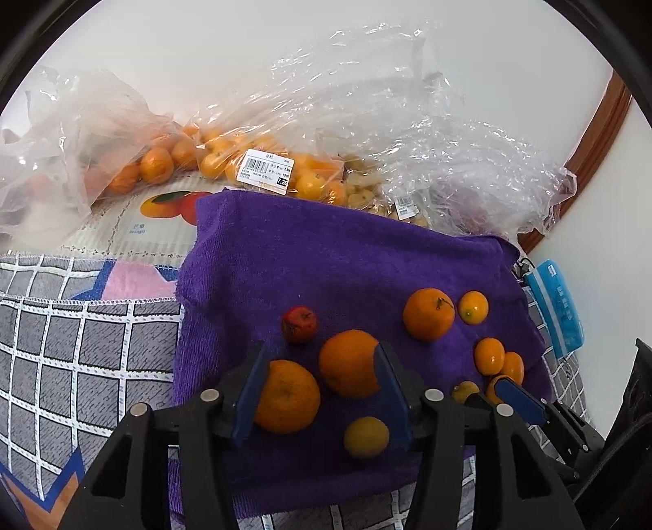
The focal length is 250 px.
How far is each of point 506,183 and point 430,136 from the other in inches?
4.16

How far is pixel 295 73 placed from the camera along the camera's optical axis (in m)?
0.177

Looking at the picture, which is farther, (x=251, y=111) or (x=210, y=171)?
(x=210, y=171)

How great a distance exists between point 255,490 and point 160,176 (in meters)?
0.276

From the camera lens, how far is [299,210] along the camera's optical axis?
196 millimetres

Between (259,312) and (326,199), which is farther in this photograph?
(326,199)

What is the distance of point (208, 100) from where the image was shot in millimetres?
218

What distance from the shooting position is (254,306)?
0.535ft

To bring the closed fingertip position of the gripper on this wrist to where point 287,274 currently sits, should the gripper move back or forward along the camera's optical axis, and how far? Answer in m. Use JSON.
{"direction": "forward", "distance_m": 0.057}

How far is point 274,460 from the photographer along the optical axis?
0.112 m

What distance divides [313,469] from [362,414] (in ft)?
0.160

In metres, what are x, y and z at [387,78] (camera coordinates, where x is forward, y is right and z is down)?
(0.202, 0.073, -0.227)

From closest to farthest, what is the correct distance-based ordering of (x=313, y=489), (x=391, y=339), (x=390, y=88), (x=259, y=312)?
(x=313, y=489) < (x=259, y=312) < (x=391, y=339) < (x=390, y=88)

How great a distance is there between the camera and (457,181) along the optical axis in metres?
0.238

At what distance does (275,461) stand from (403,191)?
0.271 m

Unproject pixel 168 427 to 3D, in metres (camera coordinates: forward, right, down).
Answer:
(0.061, -0.050, 0.047)

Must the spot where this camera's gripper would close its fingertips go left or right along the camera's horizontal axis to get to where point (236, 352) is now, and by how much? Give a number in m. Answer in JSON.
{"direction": "left", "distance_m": 0.049}

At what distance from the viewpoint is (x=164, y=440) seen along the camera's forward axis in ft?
0.198

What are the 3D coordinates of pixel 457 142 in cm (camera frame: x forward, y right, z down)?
(22.0, 15.4, -15.9)

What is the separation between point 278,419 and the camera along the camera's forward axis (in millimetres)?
111

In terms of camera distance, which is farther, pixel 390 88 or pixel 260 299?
pixel 390 88

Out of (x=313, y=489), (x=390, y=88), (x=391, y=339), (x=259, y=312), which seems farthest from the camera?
(x=390, y=88)

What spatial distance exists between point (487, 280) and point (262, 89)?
1.070ft

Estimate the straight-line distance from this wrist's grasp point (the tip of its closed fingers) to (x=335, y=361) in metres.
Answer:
0.012

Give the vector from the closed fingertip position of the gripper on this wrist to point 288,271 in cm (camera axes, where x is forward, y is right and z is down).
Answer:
(5.9, -2.5, -4.3)

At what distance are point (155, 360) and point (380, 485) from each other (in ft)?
0.476

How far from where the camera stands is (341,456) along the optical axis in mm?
125
